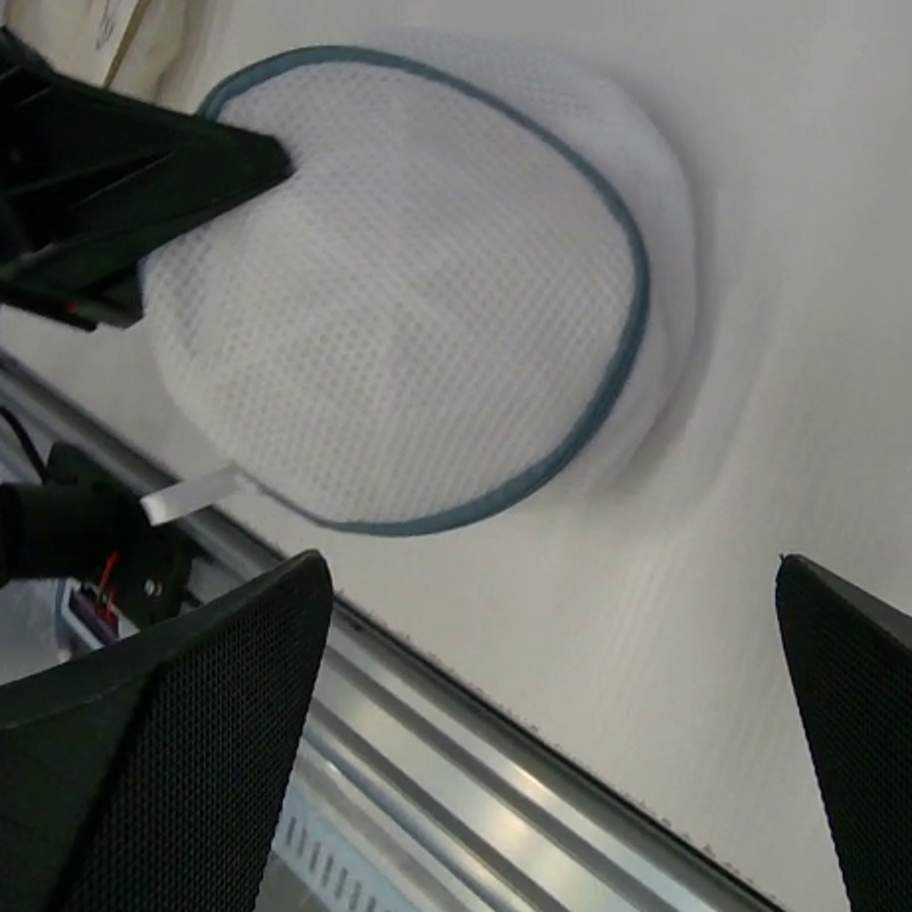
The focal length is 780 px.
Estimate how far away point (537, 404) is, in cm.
24.3
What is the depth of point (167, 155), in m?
0.23
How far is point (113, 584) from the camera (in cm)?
49.9
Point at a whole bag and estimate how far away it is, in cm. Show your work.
Location: (402, 297)
Edges: (143, 282), (697, 282)
Span in pixels = 697 - 143 = 554 px
True span: about 18.4 cm
Depth = focal length * true span / span in pixels = 780 * 18.4 / 554 = 25.9 cm
